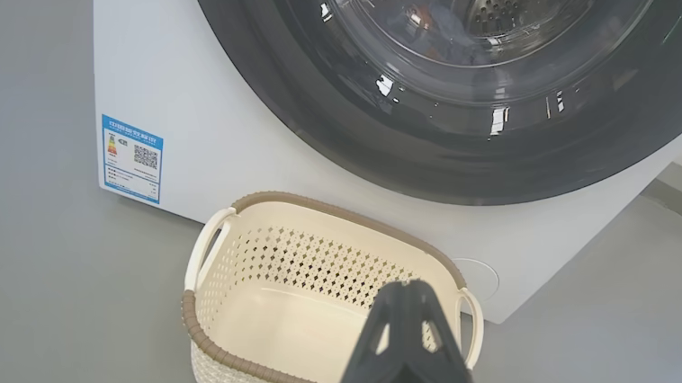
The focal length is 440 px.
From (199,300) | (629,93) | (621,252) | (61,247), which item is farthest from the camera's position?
(621,252)

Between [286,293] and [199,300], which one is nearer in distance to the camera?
[199,300]

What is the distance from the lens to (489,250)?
530 mm

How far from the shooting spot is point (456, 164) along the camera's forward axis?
40.8cm

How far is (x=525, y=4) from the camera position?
364mm

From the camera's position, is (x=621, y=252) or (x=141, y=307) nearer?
(x=141, y=307)

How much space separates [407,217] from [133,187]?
1.078 feet

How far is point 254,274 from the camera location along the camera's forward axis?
0.559 m

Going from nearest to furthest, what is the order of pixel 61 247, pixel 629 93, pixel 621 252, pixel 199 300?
1. pixel 629 93
2. pixel 199 300
3. pixel 61 247
4. pixel 621 252

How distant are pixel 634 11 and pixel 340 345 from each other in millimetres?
468

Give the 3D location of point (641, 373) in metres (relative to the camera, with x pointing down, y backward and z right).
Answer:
(0.313, -0.658, 0.511)

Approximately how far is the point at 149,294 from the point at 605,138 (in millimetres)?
500

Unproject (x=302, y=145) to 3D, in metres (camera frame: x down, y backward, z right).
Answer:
(-0.048, -0.482, -0.039)

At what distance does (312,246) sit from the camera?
0.547 metres

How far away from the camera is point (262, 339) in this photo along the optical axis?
52.1 cm

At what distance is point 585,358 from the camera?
0.645m

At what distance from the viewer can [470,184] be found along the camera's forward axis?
0.416 m

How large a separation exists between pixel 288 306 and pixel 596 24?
1.502 ft

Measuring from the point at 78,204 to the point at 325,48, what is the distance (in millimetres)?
379

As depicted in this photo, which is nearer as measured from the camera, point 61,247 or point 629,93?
point 629,93

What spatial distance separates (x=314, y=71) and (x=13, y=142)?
17.51 inches

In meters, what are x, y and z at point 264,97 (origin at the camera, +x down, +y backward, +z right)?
(-0.084, -0.420, -0.068)

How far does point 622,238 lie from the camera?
96.2cm
